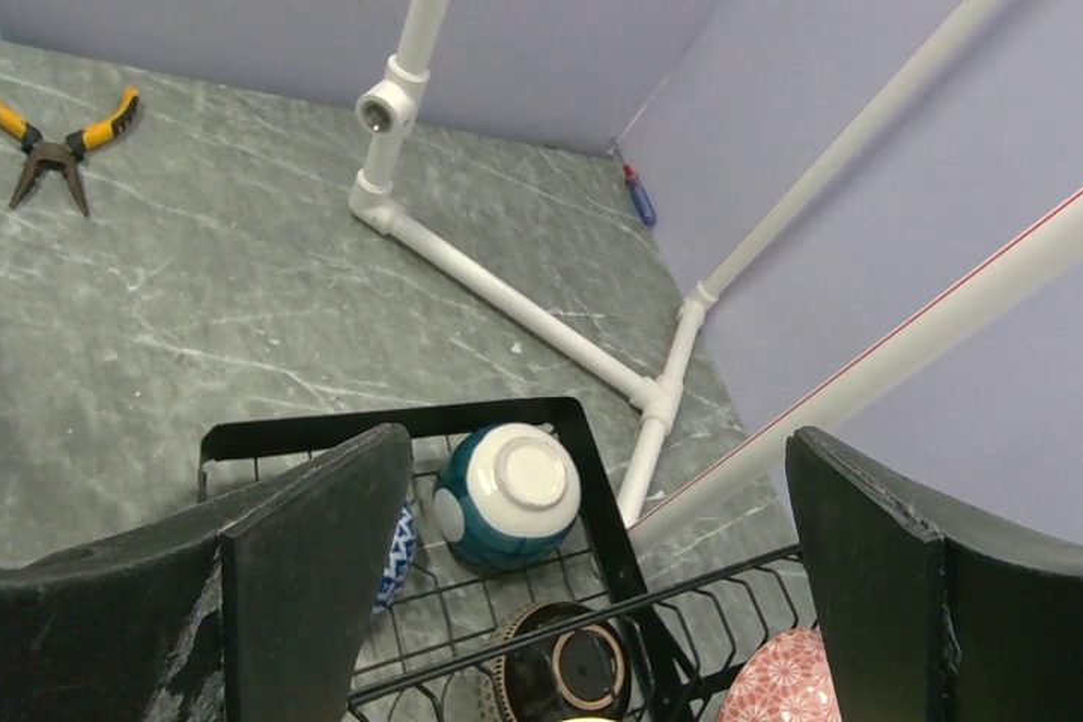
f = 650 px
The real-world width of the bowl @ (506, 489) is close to 4.1 in.
